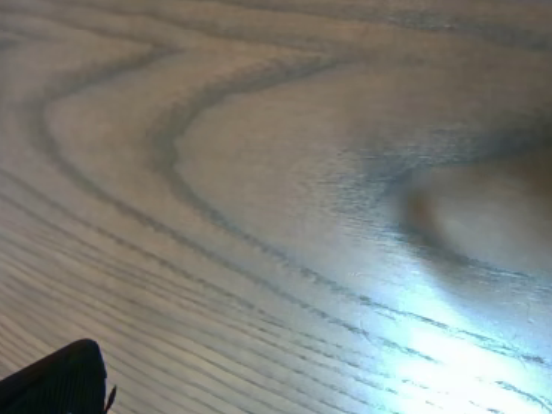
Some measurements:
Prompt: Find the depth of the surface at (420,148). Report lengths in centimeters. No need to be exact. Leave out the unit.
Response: 15

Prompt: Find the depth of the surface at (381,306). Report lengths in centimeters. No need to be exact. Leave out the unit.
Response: 16

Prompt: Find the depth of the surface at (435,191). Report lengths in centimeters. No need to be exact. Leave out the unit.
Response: 14

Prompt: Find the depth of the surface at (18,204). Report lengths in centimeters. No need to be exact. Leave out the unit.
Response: 28

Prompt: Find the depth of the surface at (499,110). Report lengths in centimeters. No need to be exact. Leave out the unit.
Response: 13

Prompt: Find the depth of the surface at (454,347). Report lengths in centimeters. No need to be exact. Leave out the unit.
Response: 14

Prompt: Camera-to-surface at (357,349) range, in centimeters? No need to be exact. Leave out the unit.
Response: 16

